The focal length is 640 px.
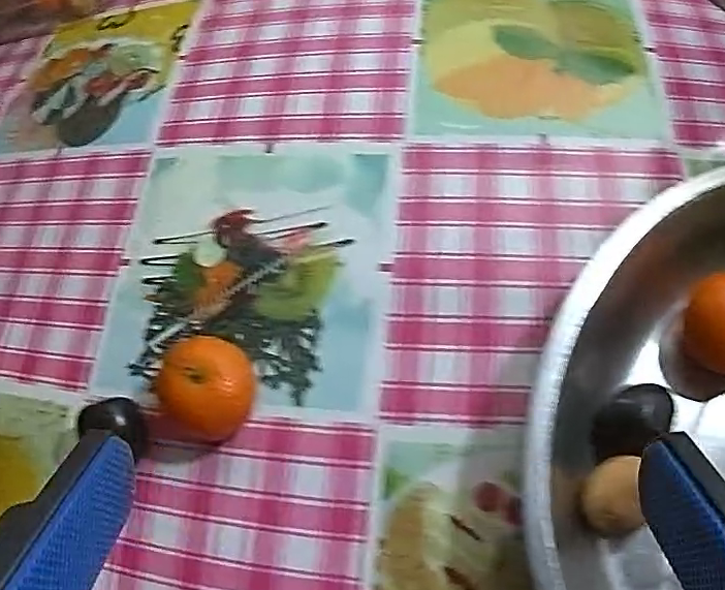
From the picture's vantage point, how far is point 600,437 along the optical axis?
0.657 ft

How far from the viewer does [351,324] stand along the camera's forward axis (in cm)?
24.2

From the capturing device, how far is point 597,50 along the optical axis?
281 millimetres

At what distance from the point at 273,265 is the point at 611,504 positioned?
0.523 ft

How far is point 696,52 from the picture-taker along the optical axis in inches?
10.73

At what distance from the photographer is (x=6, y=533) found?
0.253 feet

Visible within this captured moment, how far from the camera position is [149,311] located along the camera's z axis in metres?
0.260

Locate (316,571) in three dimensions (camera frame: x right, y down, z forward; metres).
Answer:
(-0.016, 0.096, 0.205)

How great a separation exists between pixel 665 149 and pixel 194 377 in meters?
0.217

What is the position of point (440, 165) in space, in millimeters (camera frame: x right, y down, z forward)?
(33, -55, 267)

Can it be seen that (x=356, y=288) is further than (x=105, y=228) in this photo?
No

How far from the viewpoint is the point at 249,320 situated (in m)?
0.250

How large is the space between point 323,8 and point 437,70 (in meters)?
0.082

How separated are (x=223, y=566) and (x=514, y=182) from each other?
191 mm

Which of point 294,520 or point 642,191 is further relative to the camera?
point 642,191

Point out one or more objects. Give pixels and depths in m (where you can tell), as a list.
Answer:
- dark fruit (115, 421)
- loose tangerine (206, 387): 0.211 m
- brownish small fruit (610, 493): 0.179 m

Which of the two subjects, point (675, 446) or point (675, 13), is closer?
point (675, 446)

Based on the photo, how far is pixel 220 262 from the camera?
0.867ft
